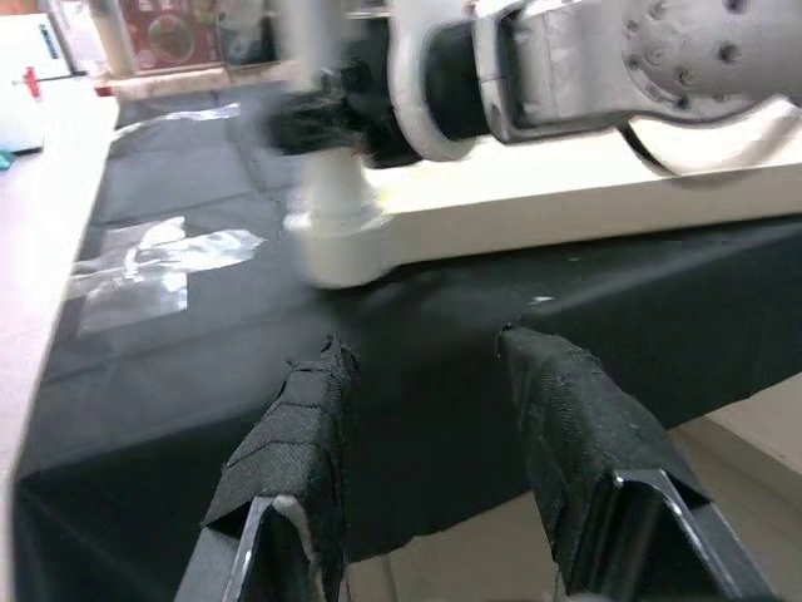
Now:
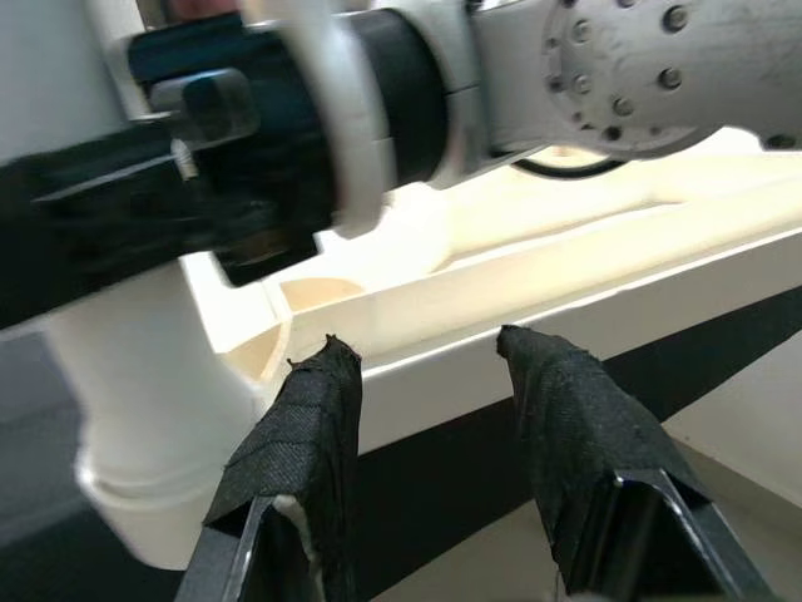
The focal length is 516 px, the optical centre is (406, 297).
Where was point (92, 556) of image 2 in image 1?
hidden
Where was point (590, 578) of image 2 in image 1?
on the gripper
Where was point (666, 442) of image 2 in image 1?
on the gripper
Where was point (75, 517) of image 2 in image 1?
hidden
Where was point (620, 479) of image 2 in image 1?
on the gripper
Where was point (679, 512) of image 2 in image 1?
on the gripper
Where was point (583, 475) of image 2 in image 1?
on the gripper
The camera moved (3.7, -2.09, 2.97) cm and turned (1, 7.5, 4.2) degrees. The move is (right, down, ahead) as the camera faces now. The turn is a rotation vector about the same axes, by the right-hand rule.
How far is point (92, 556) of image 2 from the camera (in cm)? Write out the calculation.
In image 1: hidden, so can't triangulate
Estimated depth ≈ 18.0 cm
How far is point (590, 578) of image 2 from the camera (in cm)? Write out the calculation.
In image 1: it moves with the camera, so can't triangulate
Estimated depth ≈ 6.8 cm
